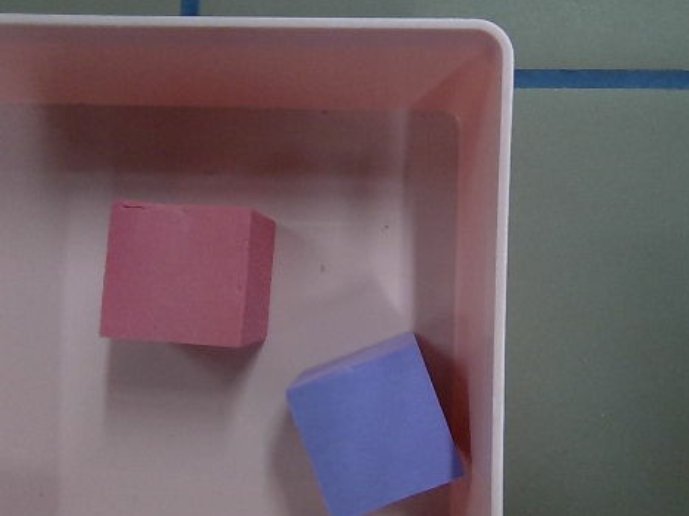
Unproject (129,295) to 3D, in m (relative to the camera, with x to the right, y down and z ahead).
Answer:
(-0.095, 0.016, 0.306)

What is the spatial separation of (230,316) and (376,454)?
0.287 feet

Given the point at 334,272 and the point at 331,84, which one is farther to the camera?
the point at 334,272

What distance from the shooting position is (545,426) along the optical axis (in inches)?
13.82

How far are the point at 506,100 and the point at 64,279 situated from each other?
0.250 metres

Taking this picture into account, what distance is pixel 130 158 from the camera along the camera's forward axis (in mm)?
369

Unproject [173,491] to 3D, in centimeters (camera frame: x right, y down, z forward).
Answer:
(-8.8, 12.1, 36.3)

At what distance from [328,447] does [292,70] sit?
0.552 ft

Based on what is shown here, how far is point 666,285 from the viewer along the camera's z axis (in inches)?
13.68

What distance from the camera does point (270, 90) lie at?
0.336 metres

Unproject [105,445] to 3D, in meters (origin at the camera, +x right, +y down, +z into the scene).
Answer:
(-0.124, 0.098, 0.367)

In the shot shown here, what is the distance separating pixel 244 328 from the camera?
307 millimetres

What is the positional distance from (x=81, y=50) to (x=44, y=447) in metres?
0.207

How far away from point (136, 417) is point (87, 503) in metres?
0.051

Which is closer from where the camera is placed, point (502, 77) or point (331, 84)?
point (502, 77)

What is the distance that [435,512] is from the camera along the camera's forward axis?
0.353 metres

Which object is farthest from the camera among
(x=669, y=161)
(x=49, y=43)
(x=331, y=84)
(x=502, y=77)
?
(x=669, y=161)

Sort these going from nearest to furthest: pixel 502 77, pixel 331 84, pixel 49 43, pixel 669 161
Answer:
pixel 502 77 < pixel 49 43 < pixel 331 84 < pixel 669 161

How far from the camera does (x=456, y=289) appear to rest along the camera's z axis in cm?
35.4

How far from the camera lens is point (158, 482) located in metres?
0.364

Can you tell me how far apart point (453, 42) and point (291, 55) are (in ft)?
0.229

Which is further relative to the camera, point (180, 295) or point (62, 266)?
point (62, 266)

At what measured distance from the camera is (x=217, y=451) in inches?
14.25
